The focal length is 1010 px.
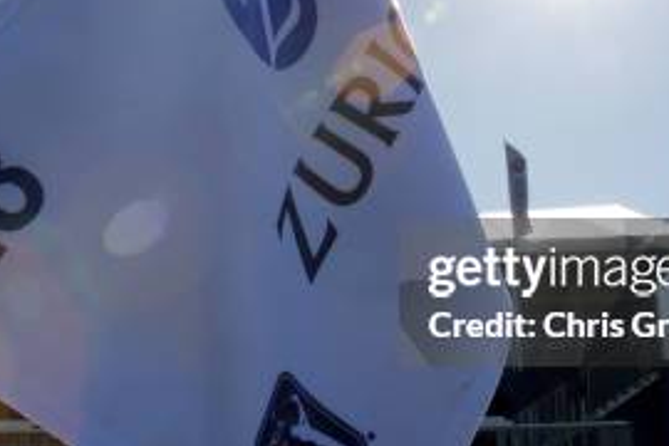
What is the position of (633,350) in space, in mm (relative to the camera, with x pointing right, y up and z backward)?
(7316, -3081, -25997)

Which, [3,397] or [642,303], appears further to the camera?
[642,303]

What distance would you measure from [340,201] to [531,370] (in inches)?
942

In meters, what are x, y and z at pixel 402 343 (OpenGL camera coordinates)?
(0.20, -0.35, -3.05)

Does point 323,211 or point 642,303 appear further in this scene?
point 642,303

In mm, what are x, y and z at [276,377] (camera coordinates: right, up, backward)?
(-146, -378, -2545)

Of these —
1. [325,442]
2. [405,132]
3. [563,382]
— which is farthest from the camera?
[563,382]

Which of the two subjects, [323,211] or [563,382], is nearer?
[323,211]

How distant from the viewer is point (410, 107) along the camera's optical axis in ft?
10.5

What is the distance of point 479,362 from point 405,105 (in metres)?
0.83

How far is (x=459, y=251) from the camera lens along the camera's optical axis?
3273 mm

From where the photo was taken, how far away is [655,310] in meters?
27.7

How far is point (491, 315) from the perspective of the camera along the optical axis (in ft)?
11.0

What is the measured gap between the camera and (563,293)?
96.4ft

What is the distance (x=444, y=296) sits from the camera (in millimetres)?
3392

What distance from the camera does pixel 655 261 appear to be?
88.7 feet

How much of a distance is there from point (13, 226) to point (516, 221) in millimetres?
25136

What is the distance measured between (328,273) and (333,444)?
18.6 inches

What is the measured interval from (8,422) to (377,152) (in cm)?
1991

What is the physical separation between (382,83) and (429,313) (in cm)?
74

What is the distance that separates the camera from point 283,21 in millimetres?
2914

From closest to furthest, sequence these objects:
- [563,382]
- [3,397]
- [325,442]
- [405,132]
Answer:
[3,397], [325,442], [405,132], [563,382]

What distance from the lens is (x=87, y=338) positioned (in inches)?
93.2
